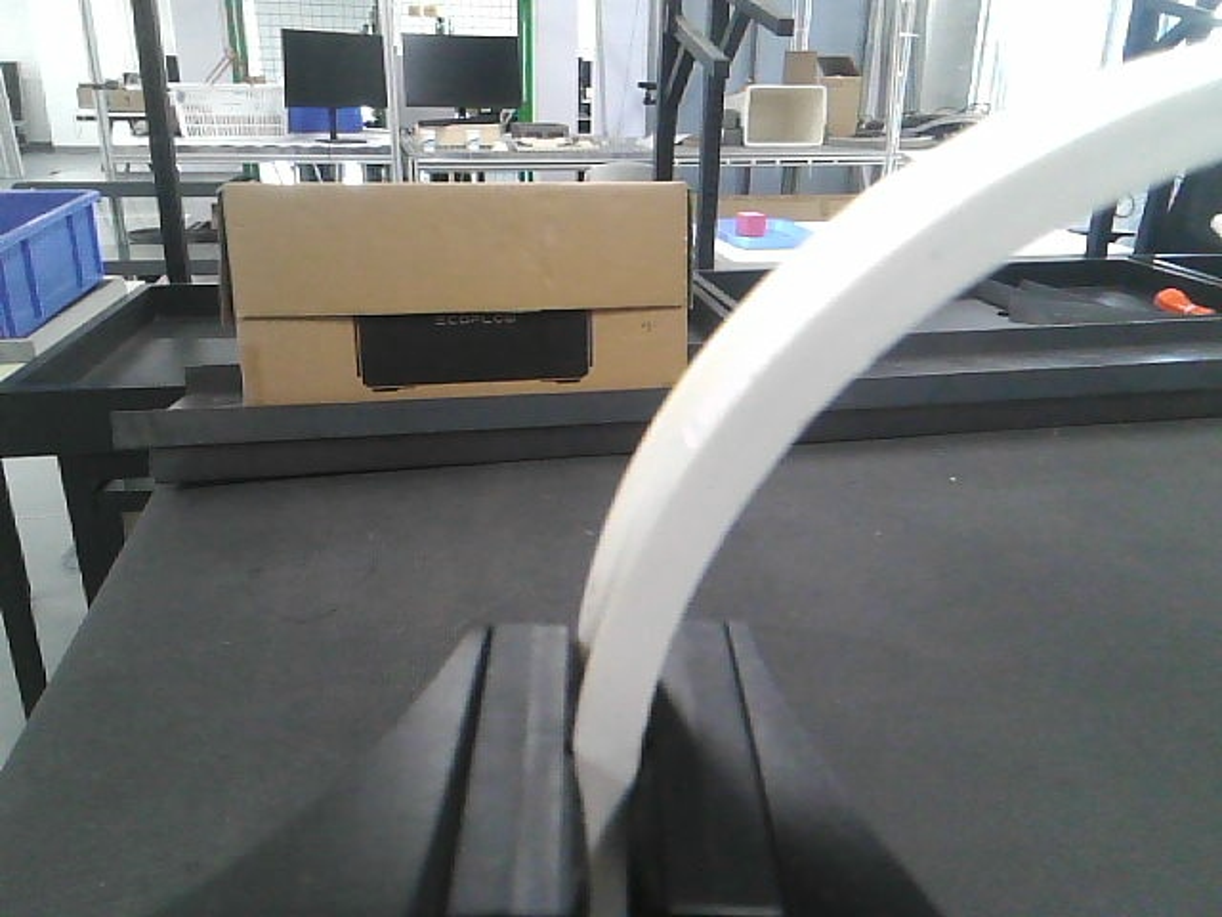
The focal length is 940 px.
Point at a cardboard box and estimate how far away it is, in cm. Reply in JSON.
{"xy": [449, 287], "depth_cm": 93.0}
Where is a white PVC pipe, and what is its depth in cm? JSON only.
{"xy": [711, 383], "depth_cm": 8.5}
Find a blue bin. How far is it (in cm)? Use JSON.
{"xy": [42, 258], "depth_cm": 145.3}
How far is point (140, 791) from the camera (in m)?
0.55
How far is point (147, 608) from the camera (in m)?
0.73
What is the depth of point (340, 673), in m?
0.65
